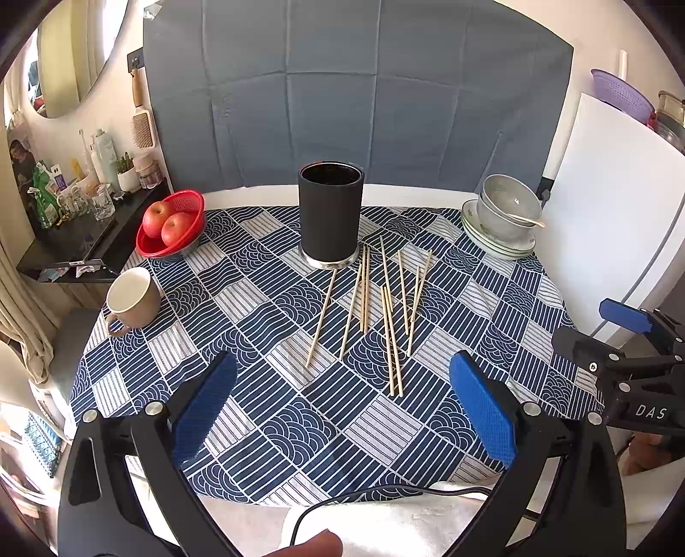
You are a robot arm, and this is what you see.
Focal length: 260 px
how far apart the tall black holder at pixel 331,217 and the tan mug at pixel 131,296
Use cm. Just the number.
38.0
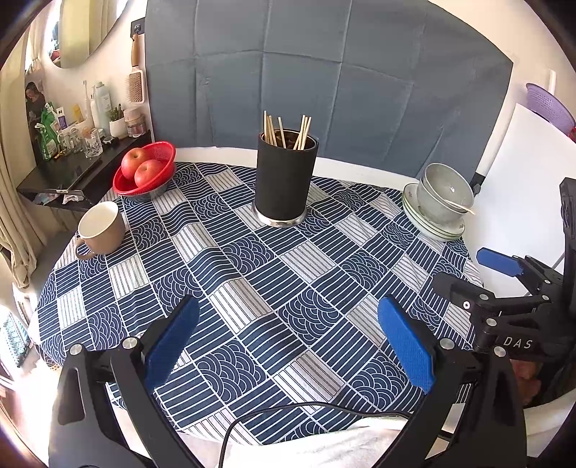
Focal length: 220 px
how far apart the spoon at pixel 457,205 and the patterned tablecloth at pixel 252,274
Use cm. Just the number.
47.5
